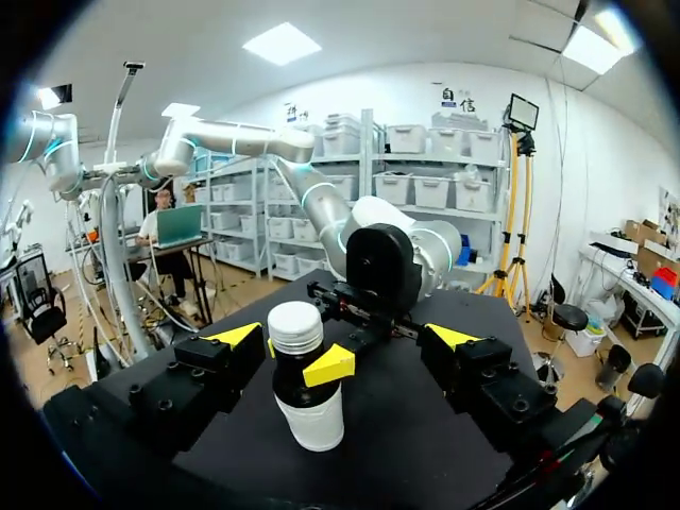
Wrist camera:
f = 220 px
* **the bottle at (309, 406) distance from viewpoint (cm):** 14.8
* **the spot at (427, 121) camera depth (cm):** 185.2
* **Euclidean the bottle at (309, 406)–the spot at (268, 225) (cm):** 234.4
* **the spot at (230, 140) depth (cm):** 52.9
